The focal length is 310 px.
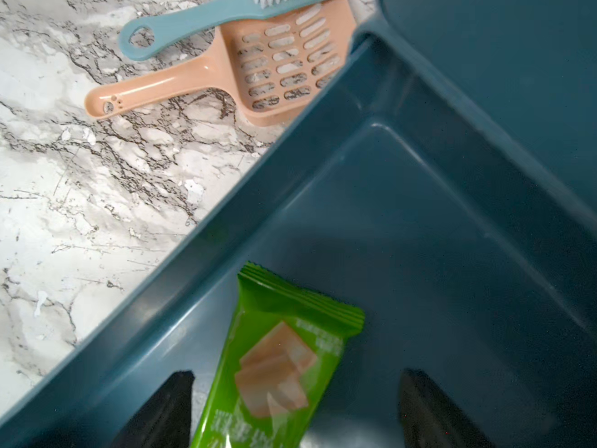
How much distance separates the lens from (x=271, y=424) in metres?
0.103

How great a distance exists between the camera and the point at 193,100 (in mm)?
228

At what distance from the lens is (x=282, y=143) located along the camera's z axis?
0.082 meters

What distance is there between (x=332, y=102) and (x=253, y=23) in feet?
0.608

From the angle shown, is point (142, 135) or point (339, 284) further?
point (142, 135)

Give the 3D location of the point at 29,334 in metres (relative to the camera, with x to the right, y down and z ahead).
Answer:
(-0.178, 0.068, 0.196)

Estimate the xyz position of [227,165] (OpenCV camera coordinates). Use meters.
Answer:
(-0.052, -0.040, 0.220)

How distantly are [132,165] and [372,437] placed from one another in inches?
8.40

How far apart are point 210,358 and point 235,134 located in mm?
149

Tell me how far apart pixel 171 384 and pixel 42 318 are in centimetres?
17.9

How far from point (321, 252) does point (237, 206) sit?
0.051m

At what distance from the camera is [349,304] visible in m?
0.126

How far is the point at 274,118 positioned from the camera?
0.692 feet

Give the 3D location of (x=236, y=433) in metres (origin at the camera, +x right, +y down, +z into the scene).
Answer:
(-0.021, 0.064, 0.101)

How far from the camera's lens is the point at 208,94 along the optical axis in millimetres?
229

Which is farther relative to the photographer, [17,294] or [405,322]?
[17,294]

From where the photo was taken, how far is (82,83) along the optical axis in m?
0.227

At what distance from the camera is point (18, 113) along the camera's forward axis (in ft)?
0.728

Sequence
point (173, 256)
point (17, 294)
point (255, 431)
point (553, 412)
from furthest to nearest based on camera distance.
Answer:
point (17, 294) > point (553, 412) > point (255, 431) > point (173, 256)

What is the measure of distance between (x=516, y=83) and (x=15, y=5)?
0.355 metres

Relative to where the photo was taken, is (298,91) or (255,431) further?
(298,91)

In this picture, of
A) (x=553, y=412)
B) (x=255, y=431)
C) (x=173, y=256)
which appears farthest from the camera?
(x=553, y=412)

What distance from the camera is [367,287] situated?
12.9 cm
